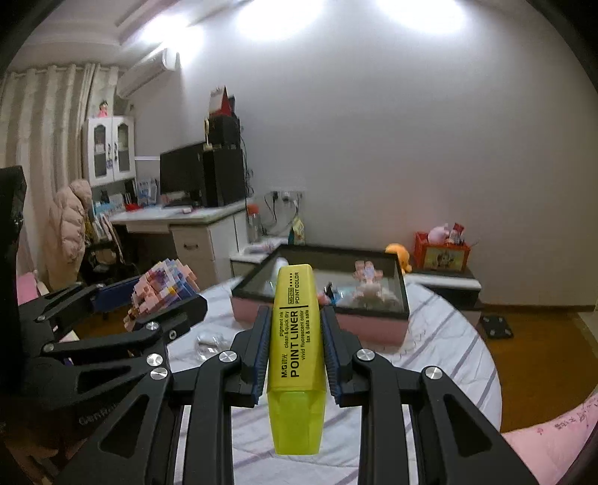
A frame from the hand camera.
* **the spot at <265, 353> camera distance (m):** 0.09
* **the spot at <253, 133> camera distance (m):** 1.41
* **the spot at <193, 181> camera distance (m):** 1.51
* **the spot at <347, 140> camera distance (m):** 1.25
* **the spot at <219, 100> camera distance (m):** 1.15
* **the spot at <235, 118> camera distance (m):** 1.27
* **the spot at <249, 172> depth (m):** 1.53
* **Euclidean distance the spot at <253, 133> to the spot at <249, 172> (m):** 0.29
